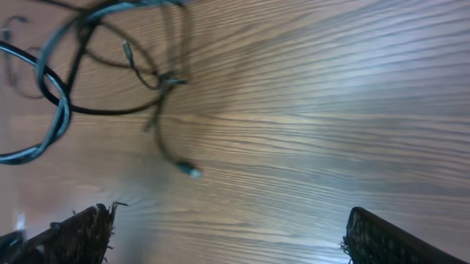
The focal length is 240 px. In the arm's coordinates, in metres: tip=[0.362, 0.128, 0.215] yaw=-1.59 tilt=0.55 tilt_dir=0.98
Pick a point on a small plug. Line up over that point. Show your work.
Small plug: pixel (188, 169)
Spot straight below the gripper: (318, 137)
Gap right in the picture ≈ -0.206 m
Gap up in the picture ≈ -0.072 m
Picture right, in the arm's axes = (cos(yaw), sin(yaw)) = (cos(-1.59), sin(-1.59)) = (-0.019, -1.000)
Picture up, in the arm's axes = (-sin(yaw), cos(yaw)) = (1.000, -0.019)
Move = gap right × picture right + gap up × picture up = -0.206 × (-0.019, -1.000) + (-0.072) × (1.000, -0.019) = (-0.068, 0.207) m
New position = tip + move = (0.362, 0.128) + (-0.068, 0.207) = (0.294, 0.335) m
Distance to move = √((-0.068)² + 0.207²) = 0.218 m
Lined up to begin with (within 0.02 m)? 0.218 ≥ 0.02, so no
